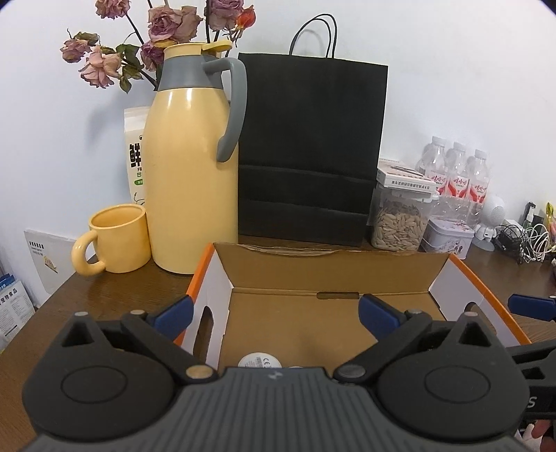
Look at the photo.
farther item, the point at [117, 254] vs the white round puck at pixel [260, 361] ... the point at [117, 254]
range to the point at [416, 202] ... 41.0 centimetres
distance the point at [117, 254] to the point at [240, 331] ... 21.3 centimetres
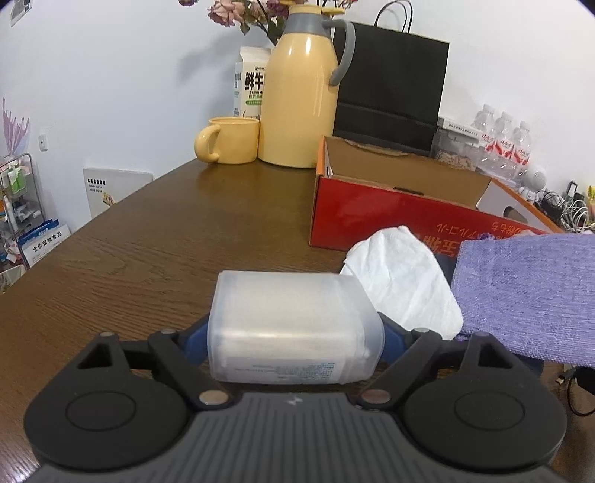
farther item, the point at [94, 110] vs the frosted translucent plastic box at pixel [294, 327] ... the point at [94, 110]
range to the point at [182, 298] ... 19.3 centimetres
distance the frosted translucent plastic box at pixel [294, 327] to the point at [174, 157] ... 85.9 centimetres
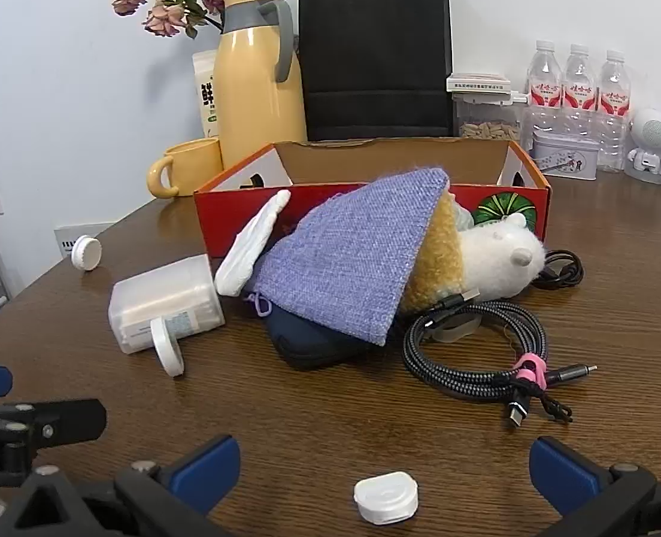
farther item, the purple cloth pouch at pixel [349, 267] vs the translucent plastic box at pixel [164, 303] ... the translucent plastic box
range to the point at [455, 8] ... 69.1 centimetres
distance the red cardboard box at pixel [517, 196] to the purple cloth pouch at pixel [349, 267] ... 18.6 centimetres
